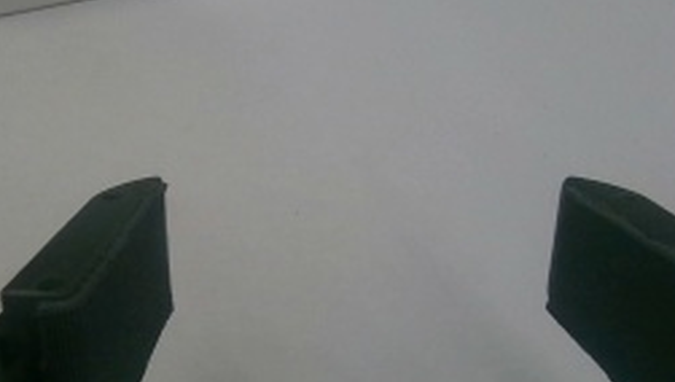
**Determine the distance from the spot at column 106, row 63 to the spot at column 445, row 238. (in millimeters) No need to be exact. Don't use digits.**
one hundred fifty-eight millimetres

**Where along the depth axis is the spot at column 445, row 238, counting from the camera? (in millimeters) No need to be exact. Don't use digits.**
one hundred ninety-nine millimetres

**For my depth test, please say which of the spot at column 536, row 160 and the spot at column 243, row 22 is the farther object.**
the spot at column 243, row 22

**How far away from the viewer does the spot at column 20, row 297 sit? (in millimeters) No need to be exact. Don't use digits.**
sixty-four millimetres

